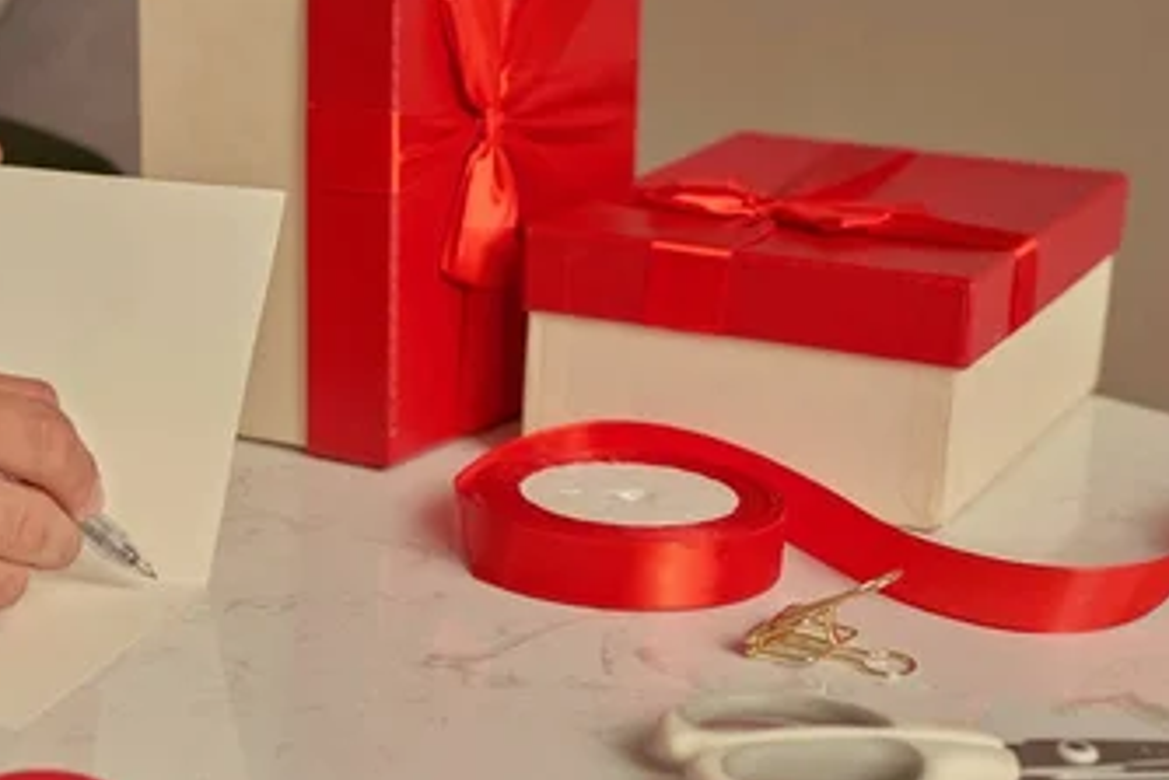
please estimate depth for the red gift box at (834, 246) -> Its depth is about 1059 mm.
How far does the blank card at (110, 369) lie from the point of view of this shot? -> I'd say 1039 mm.
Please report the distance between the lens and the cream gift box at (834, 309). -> Somewhere near 1038 mm.
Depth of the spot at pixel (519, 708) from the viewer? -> Close to 933 mm.
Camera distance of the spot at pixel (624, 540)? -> That's 989 mm.
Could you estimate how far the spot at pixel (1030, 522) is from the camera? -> I'd estimate 1060 mm.
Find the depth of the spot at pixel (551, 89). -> Depth: 1138 mm.
